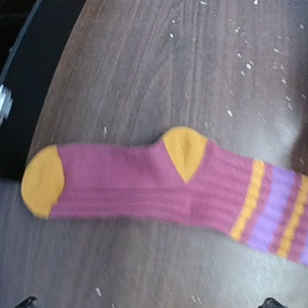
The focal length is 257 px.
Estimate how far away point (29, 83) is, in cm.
22.3
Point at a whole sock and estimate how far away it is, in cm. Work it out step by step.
Location: (180, 191)
Edge pixels: (179, 224), (196, 132)
Span in pixels = √((196 − 179)² + (224 − 132)²) = 94 px
Real span ≈ 8.7 cm
Distance from the camera = focal length × real span / span in pixels = 257 × 8.7 / 94 = 23.8 cm
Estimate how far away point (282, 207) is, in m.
0.22
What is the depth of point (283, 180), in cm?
22.6
